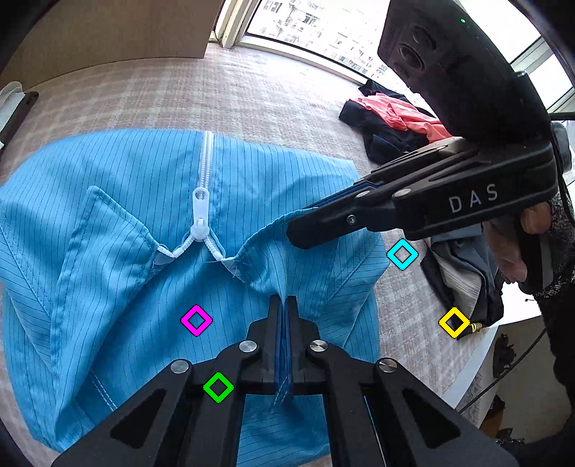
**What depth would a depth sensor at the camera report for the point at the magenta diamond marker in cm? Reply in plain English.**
11.3 centimetres or so.

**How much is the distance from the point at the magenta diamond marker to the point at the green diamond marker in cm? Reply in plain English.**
The distance is about 6.5 centimetres.

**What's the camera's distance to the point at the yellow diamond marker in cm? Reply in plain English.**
Maybe 26.6 centimetres.

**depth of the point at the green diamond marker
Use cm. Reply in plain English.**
That's 5.5 centimetres.

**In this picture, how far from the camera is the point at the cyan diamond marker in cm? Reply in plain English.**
It's 25.8 centimetres away.

